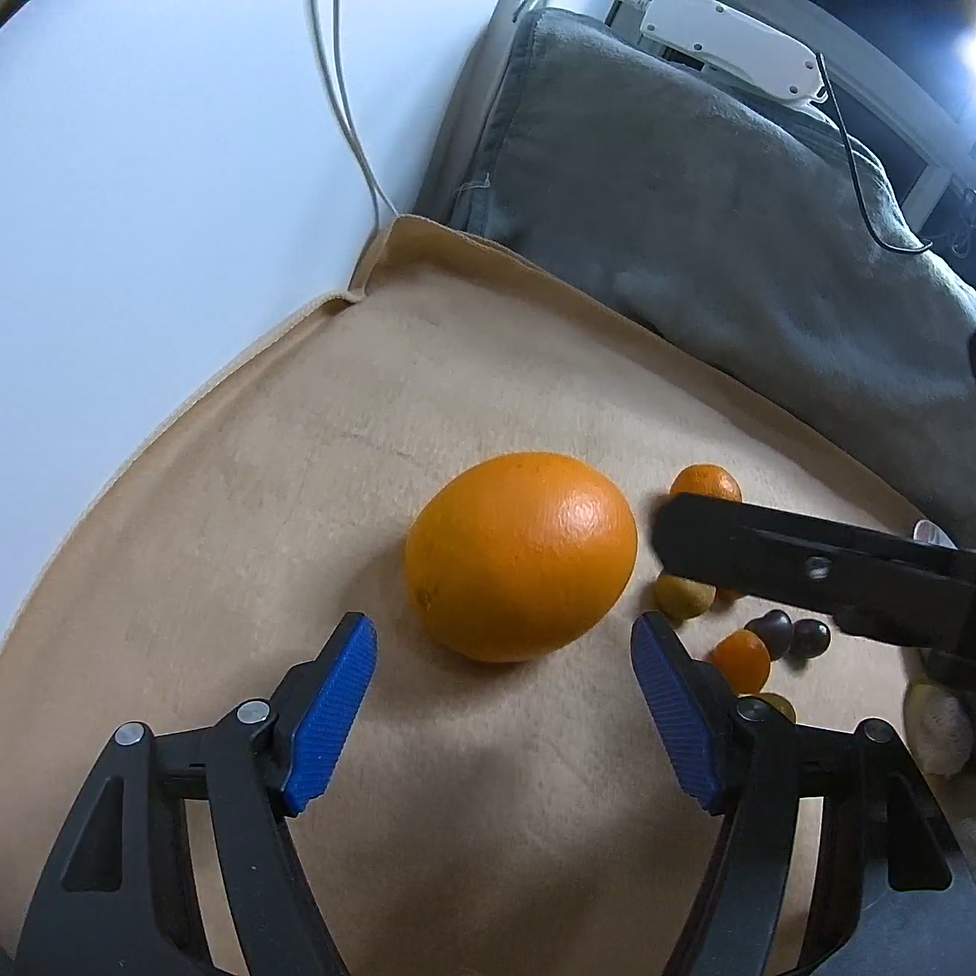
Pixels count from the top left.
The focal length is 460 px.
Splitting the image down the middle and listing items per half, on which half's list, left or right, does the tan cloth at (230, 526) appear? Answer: left
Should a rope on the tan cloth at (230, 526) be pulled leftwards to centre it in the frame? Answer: no
